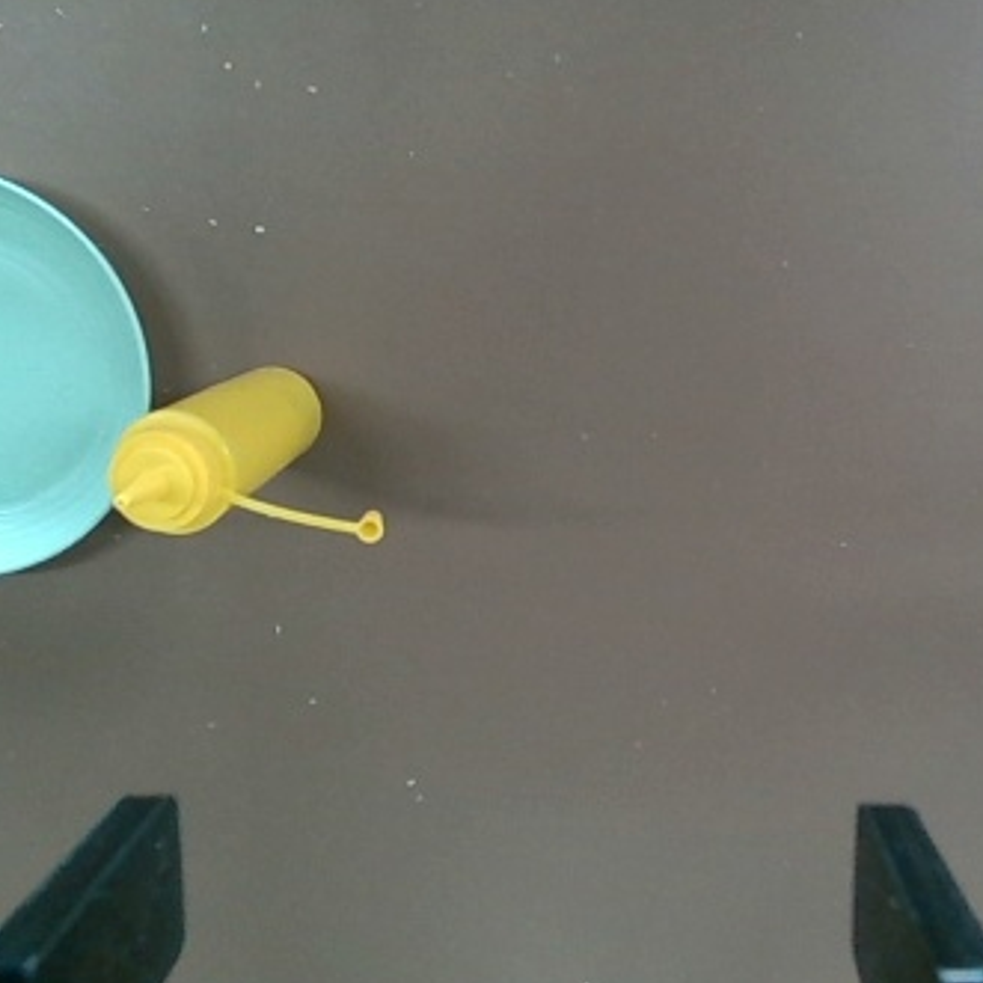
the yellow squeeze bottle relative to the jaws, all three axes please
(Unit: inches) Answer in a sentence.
I'd say 5.3 inches to the left, 0.5 inches up and 10.2 inches forward.

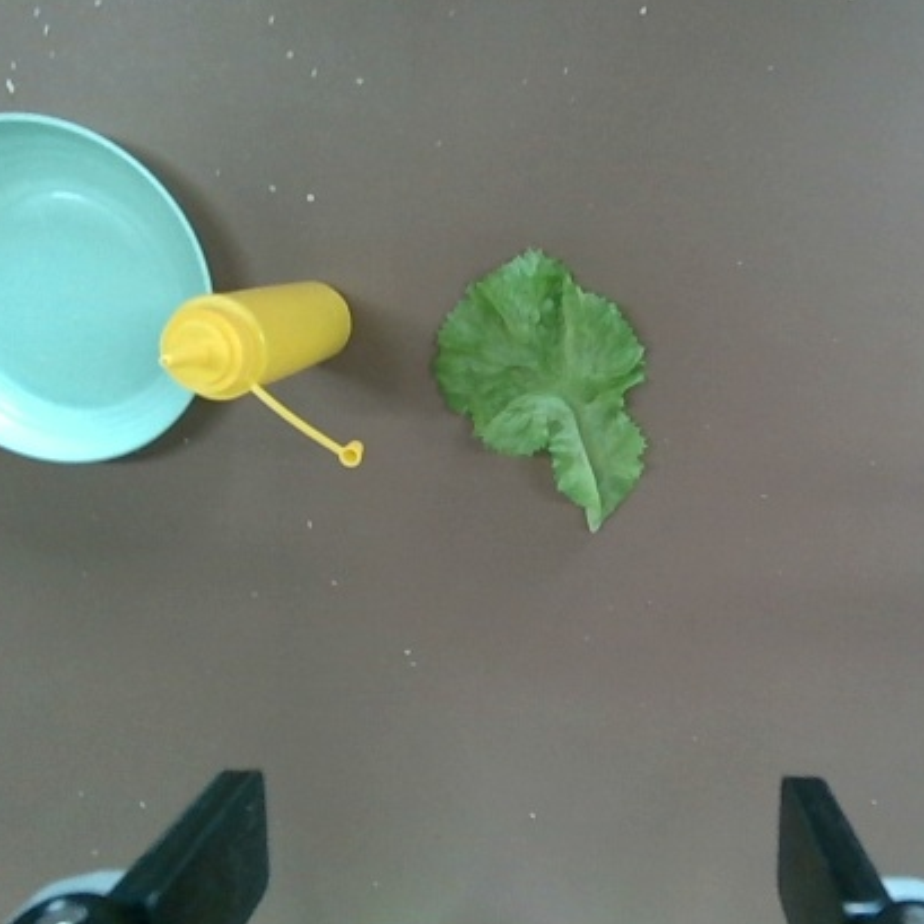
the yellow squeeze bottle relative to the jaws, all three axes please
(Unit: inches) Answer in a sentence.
I'd say 5.7 inches to the left, 3.6 inches up and 9.2 inches forward.

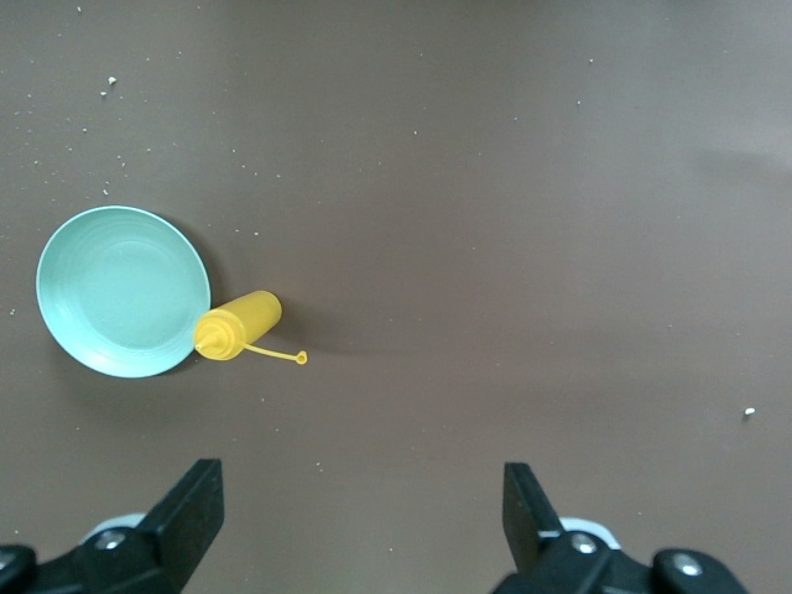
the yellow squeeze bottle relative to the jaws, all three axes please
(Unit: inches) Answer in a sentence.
I'd say 5.4 inches to the left, 0.1 inches up and 10.2 inches forward.

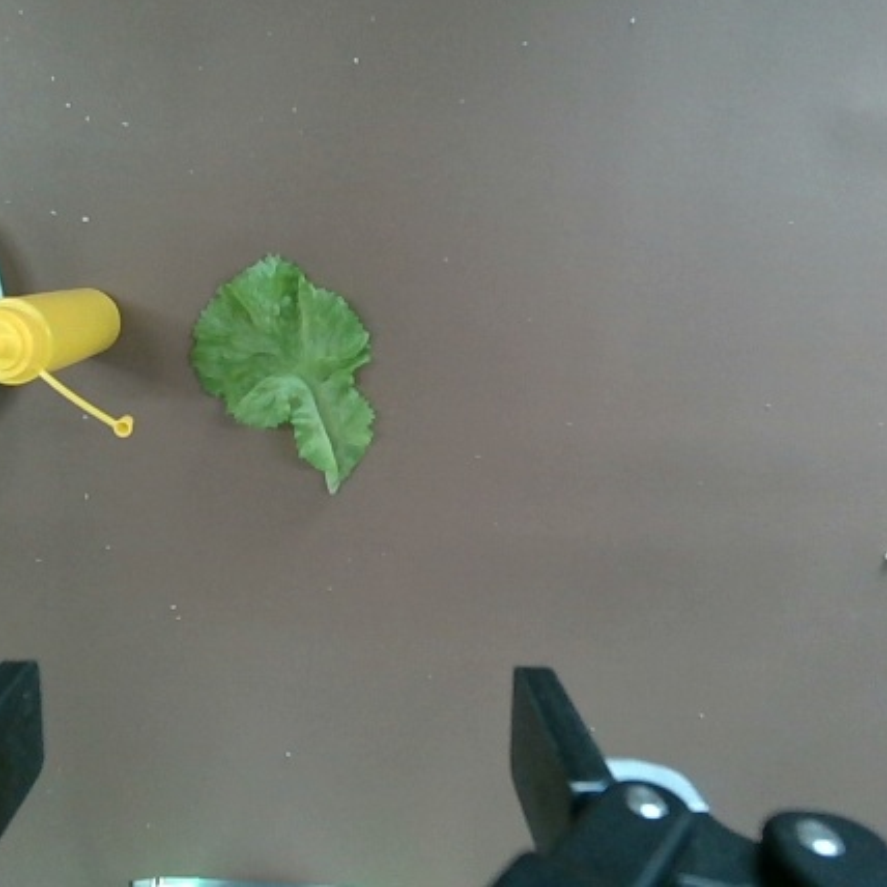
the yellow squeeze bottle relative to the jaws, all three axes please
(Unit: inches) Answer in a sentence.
I'd say 6.1 inches to the left, 2.3 inches up and 10.8 inches forward.

